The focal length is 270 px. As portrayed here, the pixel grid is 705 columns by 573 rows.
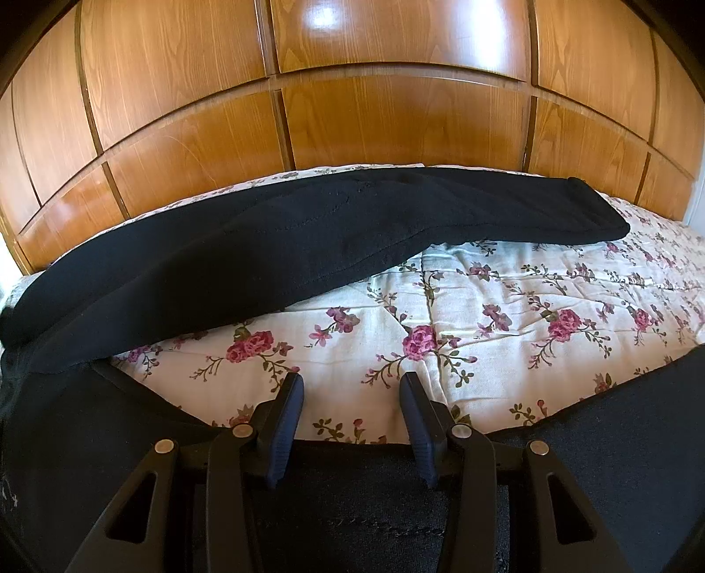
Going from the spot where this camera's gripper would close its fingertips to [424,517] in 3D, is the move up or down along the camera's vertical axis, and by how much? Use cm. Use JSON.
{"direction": "down", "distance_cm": 4.1}

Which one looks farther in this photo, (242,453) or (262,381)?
(262,381)

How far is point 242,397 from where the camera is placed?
0.122 meters

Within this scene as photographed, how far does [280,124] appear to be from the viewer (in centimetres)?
32.4

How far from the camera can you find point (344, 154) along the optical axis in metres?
0.360

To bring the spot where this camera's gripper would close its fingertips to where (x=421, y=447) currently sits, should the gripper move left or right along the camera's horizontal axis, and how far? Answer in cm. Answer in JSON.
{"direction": "right", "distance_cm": 2.2}

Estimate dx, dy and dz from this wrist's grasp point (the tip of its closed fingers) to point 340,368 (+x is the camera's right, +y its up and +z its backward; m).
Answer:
(-0.006, 0.004, -0.005)

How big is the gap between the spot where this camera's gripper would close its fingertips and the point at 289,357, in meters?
0.036

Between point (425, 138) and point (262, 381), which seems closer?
point (262, 381)

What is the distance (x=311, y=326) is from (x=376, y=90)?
34.4cm

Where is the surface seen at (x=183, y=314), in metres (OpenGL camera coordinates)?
(-0.105, -0.006, -0.146)

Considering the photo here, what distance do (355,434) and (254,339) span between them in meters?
0.079

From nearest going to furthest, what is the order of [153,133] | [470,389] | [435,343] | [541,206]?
[470,389] < [435,343] < [541,206] < [153,133]

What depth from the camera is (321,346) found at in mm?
144

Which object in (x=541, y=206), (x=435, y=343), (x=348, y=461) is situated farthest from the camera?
(x=541, y=206)

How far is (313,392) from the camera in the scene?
12.4 centimetres

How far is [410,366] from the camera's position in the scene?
0.131m

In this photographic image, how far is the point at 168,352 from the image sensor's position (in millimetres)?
144

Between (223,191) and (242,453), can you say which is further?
(223,191)

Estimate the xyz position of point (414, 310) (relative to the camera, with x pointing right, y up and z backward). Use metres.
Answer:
(0.038, -0.004, -0.156)

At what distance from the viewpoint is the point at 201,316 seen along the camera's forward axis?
0.149 meters

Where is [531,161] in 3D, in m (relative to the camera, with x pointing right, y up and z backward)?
(0.309, 0.245, -0.337)

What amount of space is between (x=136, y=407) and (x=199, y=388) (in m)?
0.043

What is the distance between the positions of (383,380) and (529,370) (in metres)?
0.081

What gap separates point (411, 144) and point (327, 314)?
325 mm

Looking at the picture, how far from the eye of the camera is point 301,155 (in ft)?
1.185

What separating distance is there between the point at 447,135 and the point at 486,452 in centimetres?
41.4
